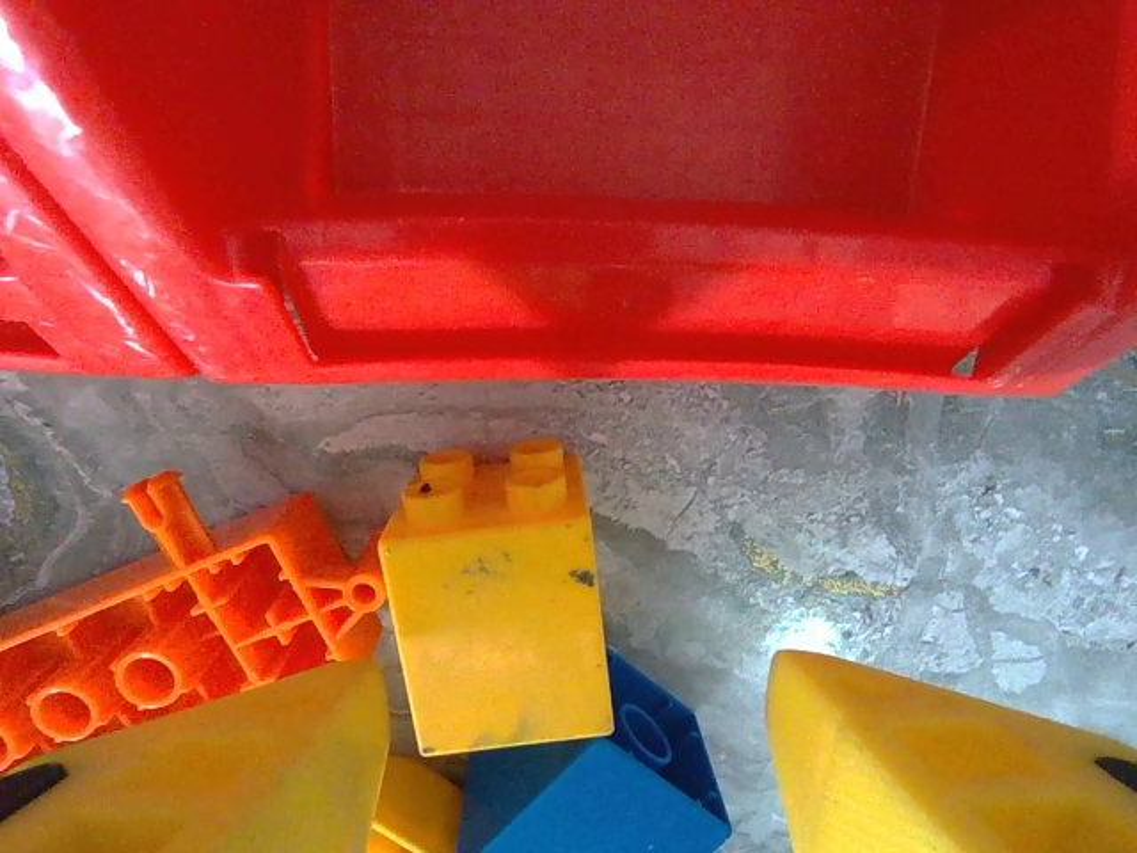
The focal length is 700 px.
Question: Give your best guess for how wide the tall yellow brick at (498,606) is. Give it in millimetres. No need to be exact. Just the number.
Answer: 32

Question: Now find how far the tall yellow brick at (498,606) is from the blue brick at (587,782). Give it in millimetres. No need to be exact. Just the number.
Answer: 36

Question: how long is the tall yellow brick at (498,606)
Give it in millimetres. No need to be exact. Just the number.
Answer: 49

